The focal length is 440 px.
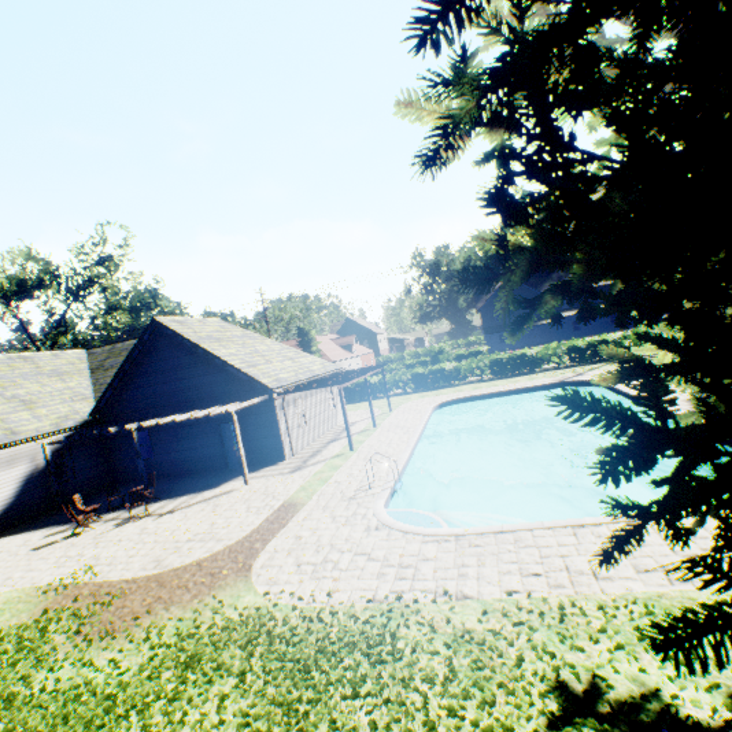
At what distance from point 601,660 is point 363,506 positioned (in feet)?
25.2

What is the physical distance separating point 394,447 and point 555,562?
11273 millimetres

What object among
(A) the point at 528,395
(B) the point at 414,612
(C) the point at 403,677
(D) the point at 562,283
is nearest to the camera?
(D) the point at 562,283

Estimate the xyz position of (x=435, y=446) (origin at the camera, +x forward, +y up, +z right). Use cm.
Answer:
(2579, -475, 408)

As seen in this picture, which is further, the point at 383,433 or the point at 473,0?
the point at 383,433

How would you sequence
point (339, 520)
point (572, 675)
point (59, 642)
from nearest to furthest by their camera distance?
point (572, 675)
point (59, 642)
point (339, 520)

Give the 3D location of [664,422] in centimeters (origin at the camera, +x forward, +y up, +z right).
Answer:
(232, -30, 158)

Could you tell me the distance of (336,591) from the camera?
27.6 ft

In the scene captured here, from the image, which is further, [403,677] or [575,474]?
[575,474]

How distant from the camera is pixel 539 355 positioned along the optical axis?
35871 millimetres

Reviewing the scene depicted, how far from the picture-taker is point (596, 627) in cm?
617

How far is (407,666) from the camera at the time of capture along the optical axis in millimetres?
6104

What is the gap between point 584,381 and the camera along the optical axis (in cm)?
2656

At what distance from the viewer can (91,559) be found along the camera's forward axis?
41.6ft

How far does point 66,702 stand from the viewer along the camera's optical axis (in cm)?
672

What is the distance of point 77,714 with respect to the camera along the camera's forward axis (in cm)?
641

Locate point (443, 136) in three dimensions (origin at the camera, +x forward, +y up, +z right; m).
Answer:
(2.54, 1.33, 0.45)

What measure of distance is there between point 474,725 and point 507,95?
20.1 feet

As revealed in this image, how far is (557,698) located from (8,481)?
21.4 meters

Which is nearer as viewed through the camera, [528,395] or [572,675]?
[572,675]

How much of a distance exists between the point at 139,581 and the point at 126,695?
4470 mm

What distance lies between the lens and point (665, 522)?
2421 millimetres

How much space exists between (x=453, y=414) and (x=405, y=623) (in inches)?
892
